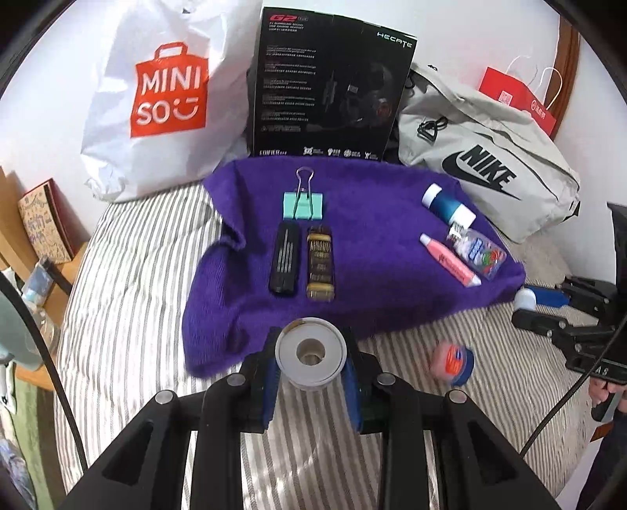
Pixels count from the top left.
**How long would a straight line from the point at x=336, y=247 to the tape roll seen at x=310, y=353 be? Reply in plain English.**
About 14.7 centimetres.

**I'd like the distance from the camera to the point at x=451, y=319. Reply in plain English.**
Roughly 20.4 centimetres.

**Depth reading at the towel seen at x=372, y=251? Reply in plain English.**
I'd estimate 23.7 centimetres.

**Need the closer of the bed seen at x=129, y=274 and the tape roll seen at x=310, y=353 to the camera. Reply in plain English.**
The tape roll sits closer.

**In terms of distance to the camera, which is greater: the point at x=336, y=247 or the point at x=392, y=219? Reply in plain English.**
I'd go with the point at x=392, y=219.

